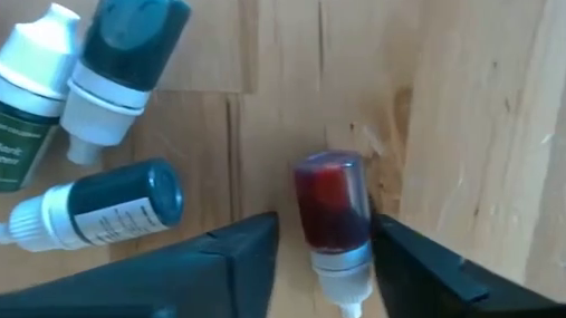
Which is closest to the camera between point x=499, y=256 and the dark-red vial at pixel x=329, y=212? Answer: It's the dark-red vial at pixel x=329, y=212.
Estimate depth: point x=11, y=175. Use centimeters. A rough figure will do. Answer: The depth is 9 cm.
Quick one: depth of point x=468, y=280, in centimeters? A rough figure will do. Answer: That's 6 cm.
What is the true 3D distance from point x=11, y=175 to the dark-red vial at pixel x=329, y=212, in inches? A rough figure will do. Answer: That's roughly 3 in.
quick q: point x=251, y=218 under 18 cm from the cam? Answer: yes
